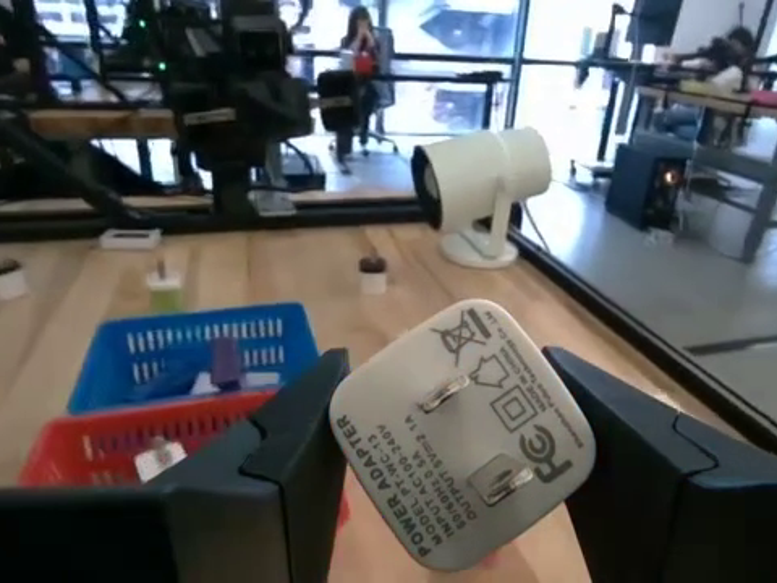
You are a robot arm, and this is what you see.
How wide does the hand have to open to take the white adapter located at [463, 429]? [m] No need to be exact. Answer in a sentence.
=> Measured across, the white adapter located at [463, 429] comes to 0.03 metres.
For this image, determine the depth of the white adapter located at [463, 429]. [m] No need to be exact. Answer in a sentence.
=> Looking through the camera, the white adapter located at [463, 429] is about 0.08 metres away.
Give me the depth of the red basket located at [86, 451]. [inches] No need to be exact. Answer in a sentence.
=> Looking through the camera, the red basket located at [86, 451] is about 12 inches away.
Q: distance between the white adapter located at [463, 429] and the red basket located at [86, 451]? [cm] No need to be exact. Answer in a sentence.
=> The direct distance between the white adapter located at [463, 429] and the red basket located at [86, 451] works out to 31 centimetres.
